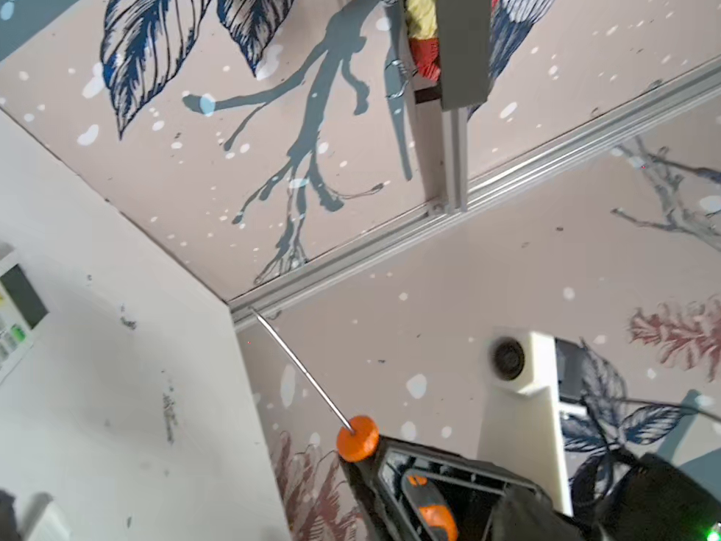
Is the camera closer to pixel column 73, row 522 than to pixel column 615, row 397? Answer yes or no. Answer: yes
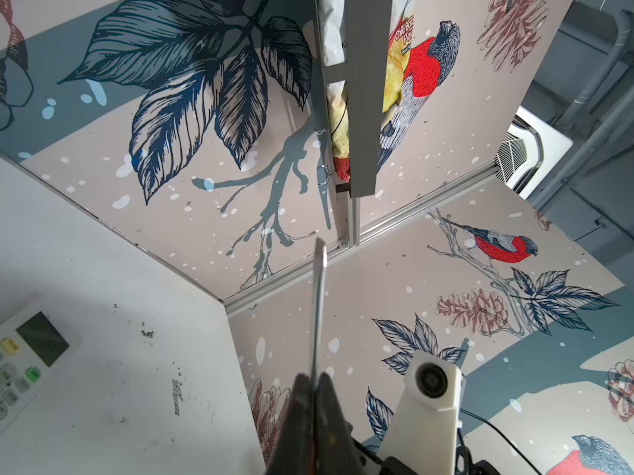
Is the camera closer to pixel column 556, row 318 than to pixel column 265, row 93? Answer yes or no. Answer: no
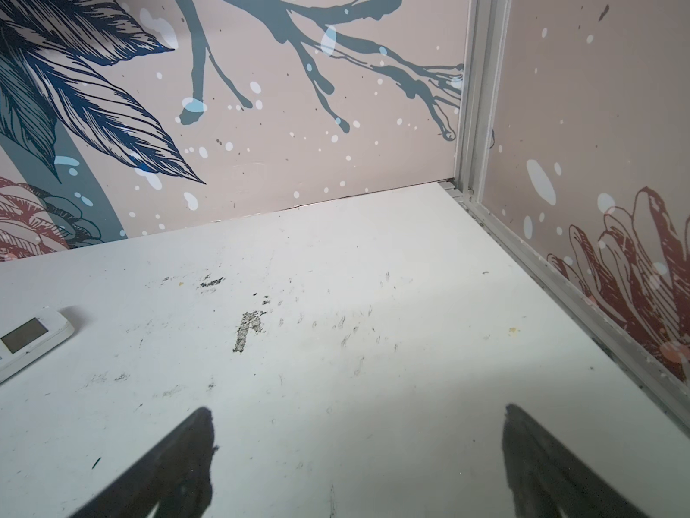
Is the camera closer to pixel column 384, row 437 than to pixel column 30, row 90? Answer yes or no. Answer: yes
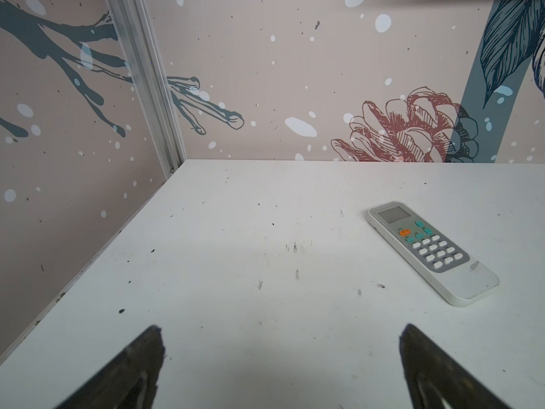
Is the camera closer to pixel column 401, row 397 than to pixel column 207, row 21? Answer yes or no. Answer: yes
